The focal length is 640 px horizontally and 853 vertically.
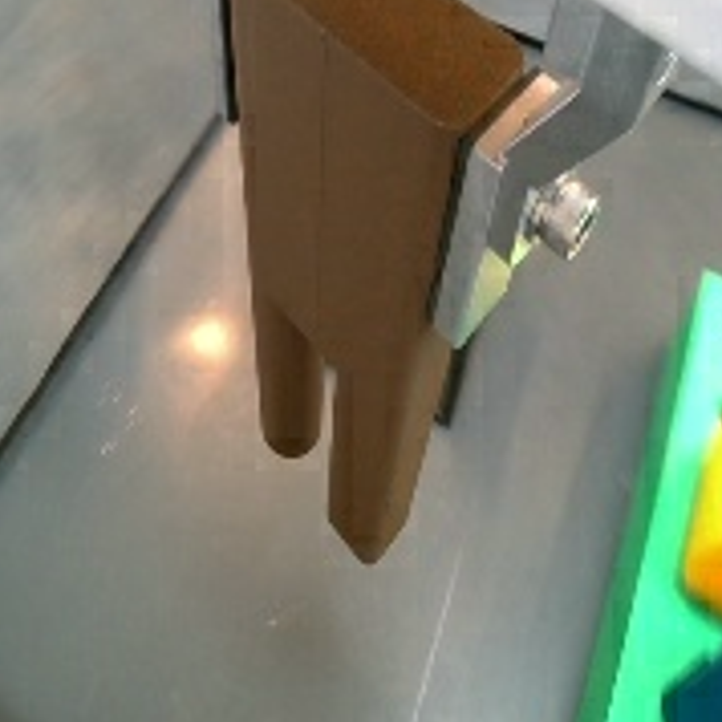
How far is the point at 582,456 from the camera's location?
374mm

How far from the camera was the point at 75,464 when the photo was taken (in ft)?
1.158

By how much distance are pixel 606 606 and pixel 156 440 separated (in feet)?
0.817

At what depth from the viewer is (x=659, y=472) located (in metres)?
0.324

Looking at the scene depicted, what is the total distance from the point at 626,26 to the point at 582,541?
0.295 m

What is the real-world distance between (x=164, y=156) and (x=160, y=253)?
55 mm

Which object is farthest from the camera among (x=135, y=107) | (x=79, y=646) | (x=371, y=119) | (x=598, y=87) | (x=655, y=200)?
(x=655, y=200)

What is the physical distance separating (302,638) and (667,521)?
0.580ft

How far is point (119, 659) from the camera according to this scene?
0.311m

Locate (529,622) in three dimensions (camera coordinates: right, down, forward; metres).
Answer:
(0.084, 0.098, 0.332)

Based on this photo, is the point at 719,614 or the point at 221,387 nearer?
the point at 719,614

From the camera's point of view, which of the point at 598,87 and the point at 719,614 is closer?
the point at 598,87

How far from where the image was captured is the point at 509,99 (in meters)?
0.110

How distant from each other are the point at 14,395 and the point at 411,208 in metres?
0.314

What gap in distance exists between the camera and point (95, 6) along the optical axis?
40.4 centimetres

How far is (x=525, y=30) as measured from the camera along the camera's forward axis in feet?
1.735

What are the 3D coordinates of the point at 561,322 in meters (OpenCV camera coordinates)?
(0.126, -0.019, 0.413)

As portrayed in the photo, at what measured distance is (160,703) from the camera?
304 mm

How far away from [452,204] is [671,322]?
0.349 metres

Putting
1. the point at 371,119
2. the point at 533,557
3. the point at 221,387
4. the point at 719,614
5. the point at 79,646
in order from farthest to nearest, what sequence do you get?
the point at 221,387 > the point at 533,557 > the point at 79,646 > the point at 719,614 > the point at 371,119

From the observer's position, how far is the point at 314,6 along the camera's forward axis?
4.73 inches

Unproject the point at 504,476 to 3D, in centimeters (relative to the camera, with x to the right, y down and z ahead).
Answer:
(8.0, 4.8, 36.6)

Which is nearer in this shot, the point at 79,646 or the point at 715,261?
the point at 79,646
